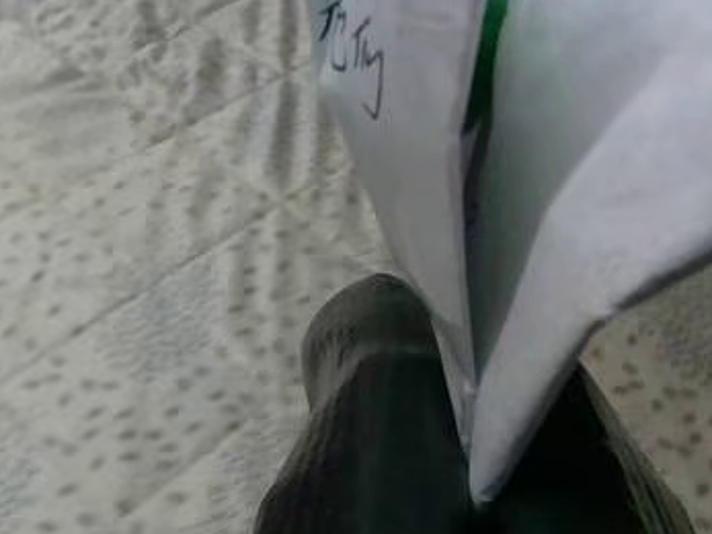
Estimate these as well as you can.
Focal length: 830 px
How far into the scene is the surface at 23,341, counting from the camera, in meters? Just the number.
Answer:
0.44
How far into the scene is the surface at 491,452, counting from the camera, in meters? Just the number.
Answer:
0.06
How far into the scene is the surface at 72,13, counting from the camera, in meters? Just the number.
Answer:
0.64
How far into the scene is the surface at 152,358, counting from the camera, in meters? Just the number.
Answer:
0.44
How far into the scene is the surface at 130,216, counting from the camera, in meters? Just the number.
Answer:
0.50
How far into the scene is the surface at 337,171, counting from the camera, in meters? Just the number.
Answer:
0.54
